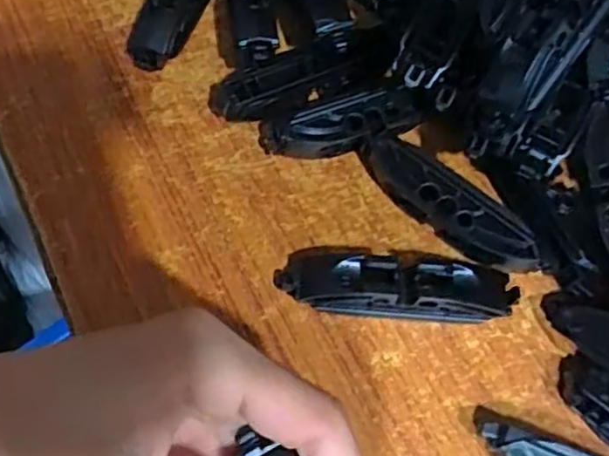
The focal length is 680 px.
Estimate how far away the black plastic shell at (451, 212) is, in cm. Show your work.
Endpoints: (364, 145), (541, 269)
Actual span ~ 8.1 cm
Span in the image = sqrt((541 - 364)**2 + (269 - 145)**2) = 216 px
Depth = focal length * actual span / span in the image = 680 * 8.1 / 216 = 25.5 cm
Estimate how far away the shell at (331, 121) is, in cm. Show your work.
Endpoints: (262, 147), (417, 101)
Actual span ~ 6.4 cm
Span in the image = sqrt((417 - 262)**2 + (147 - 101)**2) = 162 px
Depth = focal length * actual span / span in the image = 680 * 6.4 / 162 = 26.9 cm
